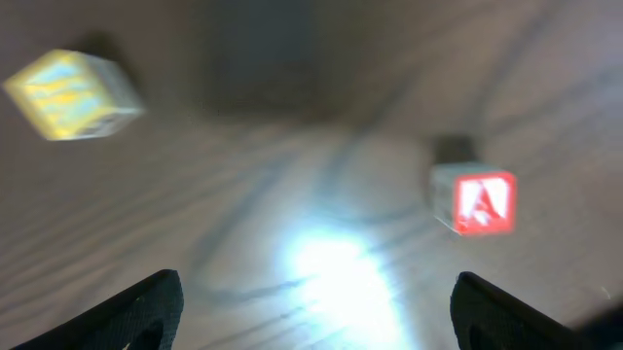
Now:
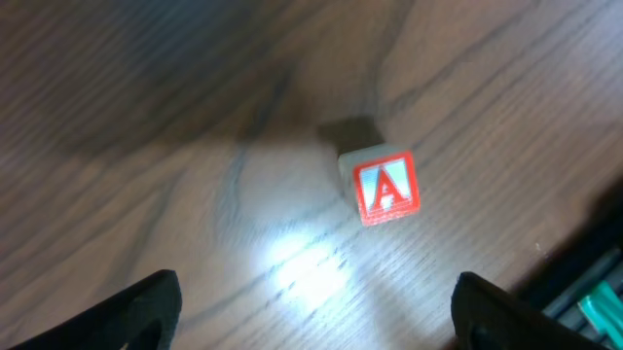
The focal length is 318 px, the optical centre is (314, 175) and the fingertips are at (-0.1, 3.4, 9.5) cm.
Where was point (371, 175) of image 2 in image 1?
[471, 189]
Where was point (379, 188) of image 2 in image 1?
[477, 202]
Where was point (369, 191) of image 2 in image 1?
[467, 203]
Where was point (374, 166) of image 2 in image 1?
[476, 181]
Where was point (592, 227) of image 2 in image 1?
out of view
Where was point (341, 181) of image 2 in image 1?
[430, 188]
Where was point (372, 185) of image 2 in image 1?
[471, 198]
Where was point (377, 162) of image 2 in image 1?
[480, 178]
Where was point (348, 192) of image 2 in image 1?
[439, 200]
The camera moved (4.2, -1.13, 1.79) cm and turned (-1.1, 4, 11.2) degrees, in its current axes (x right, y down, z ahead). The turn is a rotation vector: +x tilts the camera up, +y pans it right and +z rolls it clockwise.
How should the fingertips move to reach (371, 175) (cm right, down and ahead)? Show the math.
Same point in image 1: (471, 189)
Lens distortion: small
With the camera's turn undone = (471, 189) rotated by (1.1, -4, -11.2) degrees = (444, 155)
Parallax in x = 444 - 371 = 73 px
Pixels from centre = 444 - 314 = 130 px
Depth = (focal length × move right - pixels from centre × move ahead) / parallax = (318 × 4.2 - 130 × 1.79) / 73 = (1335.6 - 232.7) / 73 = 1102.9 / 73 = 15.1 cm
Right of the camera = (x - centre x) × depth / focal length = (371 - 314) × 15.1 / 318 = 2.7 cm
Down from the camera = (y - centre y) × depth / focal length = (175 - 175) × 15.1 / 318 = 0.0 cm
Offset = (right, down, depth) - fingertips = (2.7, 0.0, 15.1) - (-0.1, 3.4, 9.5) = (2.8, -3.4, 5.6) cm
Is that point where the fingertips would close? no
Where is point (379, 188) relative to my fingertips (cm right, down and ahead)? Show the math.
Same point in image 1: (477, 202)
Lens distortion: small
With the camera's turn undone = (477, 202) rotated by (1.1, -4, -11.2) degrees = (451, 166)
Parallax in x = 451 - 379 = 72 px
Pixels from centre = 451 - 314 = 137 px
Depth = (focal length × move right - pixels from centre × move ahead) / parallax = (318 × 4.2 - 137 × 1.79) / 72 = (1335.6 - 245.23) / 72 = 1090.37 / 72 = 15.1 cm
Right of the camera = (x - centre x) × depth / focal length = (379 - 314) × 15.1 / 318 = 3.1 cm
Down from the camera = (y - centre y) × depth / focal length = (188 - 175) × 15.1 / 318 = 0.6 cm
Offset = (right, down, depth) - fingertips = (3.1, 0.6, 15.1) - (-0.1, 3.4, 9.5) = (3.2, -2.8, 5.6) cm
Is that point where the fingertips would close? no
